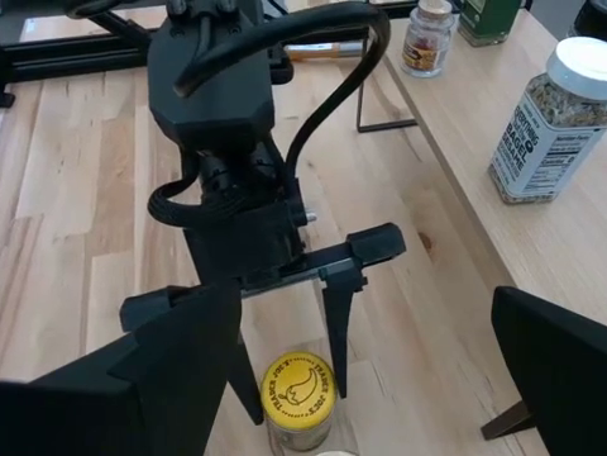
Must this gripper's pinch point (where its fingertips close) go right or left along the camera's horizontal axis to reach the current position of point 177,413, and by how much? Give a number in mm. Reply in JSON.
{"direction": "left", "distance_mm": 40}

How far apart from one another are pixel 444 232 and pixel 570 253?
0.634 feet

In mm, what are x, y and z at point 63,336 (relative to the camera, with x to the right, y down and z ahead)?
(-227, 103, 402)

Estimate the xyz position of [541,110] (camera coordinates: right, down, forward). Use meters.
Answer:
(0.146, -0.072, 0.242)

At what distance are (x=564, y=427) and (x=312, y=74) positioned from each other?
632 mm

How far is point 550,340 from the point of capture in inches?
3.12

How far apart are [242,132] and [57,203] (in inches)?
15.49

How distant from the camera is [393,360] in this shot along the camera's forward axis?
1.238 feet

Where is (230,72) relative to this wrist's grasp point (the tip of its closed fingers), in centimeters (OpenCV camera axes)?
(-5.2, -9.2, 8.8)

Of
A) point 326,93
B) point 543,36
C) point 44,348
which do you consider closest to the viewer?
point 44,348

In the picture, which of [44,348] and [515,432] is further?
[44,348]

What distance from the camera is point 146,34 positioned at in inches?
24.94

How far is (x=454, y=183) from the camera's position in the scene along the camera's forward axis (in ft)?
1.04

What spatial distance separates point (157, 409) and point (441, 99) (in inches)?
14.62

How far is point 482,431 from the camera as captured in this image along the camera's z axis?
0.34m

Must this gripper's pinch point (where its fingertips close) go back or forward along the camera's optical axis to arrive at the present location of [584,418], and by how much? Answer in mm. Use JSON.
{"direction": "back", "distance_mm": 38}

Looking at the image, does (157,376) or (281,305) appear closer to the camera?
(157,376)

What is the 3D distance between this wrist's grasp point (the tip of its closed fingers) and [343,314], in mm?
155

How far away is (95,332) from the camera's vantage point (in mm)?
404

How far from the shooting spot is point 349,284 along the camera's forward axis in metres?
0.26

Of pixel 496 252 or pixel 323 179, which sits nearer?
pixel 496 252

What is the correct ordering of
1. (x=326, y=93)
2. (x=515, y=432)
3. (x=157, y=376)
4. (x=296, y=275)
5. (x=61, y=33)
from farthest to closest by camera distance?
(x=61, y=33) → (x=326, y=93) → (x=515, y=432) → (x=296, y=275) → (x=157, y=376)

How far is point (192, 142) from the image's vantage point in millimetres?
204

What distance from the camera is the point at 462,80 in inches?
15.28

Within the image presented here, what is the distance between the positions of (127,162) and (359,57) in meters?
0.39

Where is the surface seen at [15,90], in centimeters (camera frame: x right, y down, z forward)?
(-42.3, -20.2, 63.0)

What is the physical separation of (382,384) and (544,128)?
0.25m
